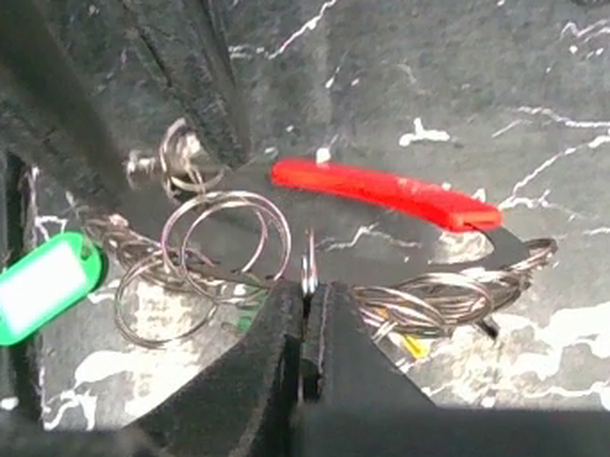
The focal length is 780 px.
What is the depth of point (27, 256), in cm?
25.3
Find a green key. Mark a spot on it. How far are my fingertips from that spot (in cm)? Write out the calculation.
Where the fingertips would meet: pixel (310, 297), depth ≈ 14.9 cm
Green key: pixel (40, 288), depth ≈ 25.1 cm
Forward = object depth − fingertip depth = 25.1 − 14.9 = 10.2 cm
Right of the fingertips ≈ -9.3 cm
Down from the fingertips ≈ 0.9 cm
Total distance = √(forward² + right² + down²) = √(10.2² + (-9.3)² + 0.9²) = 13.8 cm
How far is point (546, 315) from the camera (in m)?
0.26
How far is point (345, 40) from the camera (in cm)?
26.5
